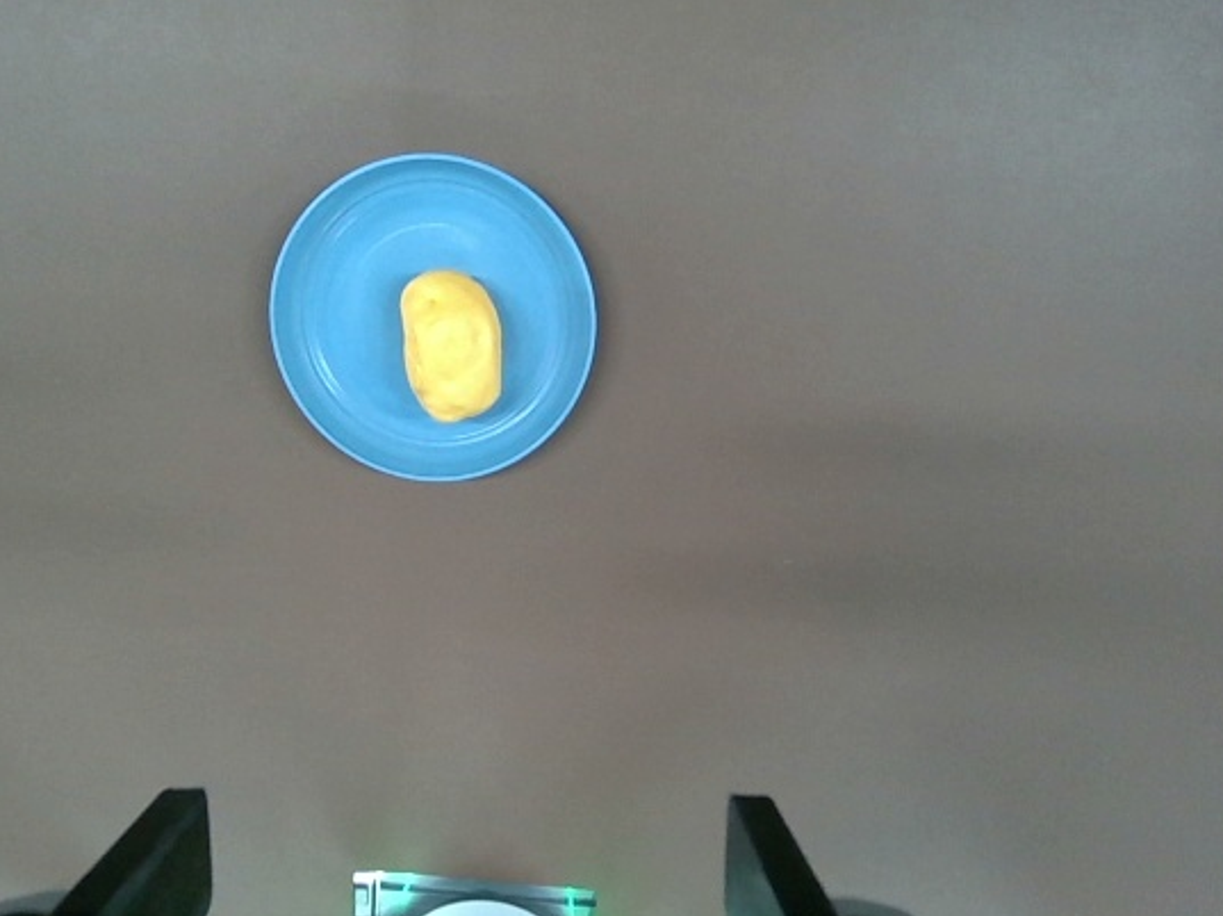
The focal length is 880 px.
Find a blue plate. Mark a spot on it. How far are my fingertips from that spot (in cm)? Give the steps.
Where the fingertips would meet: pixel (476, 814), depth ≈ 16.4 cm
Blue plate: pixel (408, 215), depth ≈ 53.2 cm
Ahead = object depth - fingertip depth = 53.2 - 16.4 = 36.8 cm
Right of the fingertips ≈ -6.5 cm
Down from the fingertips ≈ -22.8 cm
Total distance = sqrt(ahead^2 + right^2 + down^2) = sqrt(36.8^2 + (-6.5)^2 + (-22.8)^2) = 43.8 cm
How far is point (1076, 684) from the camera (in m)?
0.630
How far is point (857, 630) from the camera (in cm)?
62.2
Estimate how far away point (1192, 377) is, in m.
0.560
